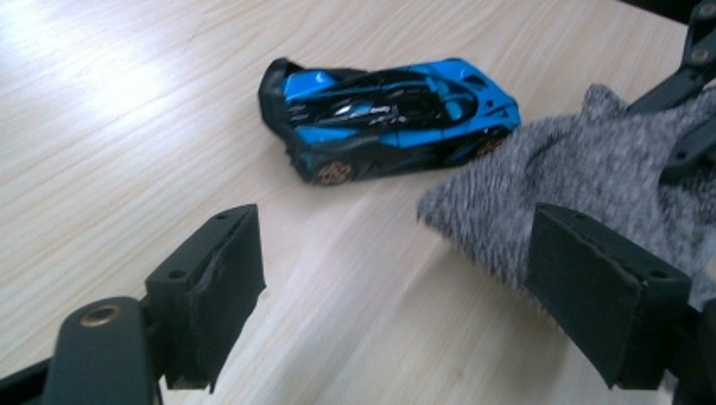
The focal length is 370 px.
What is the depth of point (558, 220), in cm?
8.5
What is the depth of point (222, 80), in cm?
23.4
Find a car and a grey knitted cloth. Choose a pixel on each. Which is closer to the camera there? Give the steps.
Car: pixel (424, 115), depth ≈ 19.0 cm
Grey knitted cloth: pixel (580, 162), depth ≈ 13.2 cm
Compare the depths: 13.2 < 19.0
Answer: grey knitted cloth
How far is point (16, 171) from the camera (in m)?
0.18
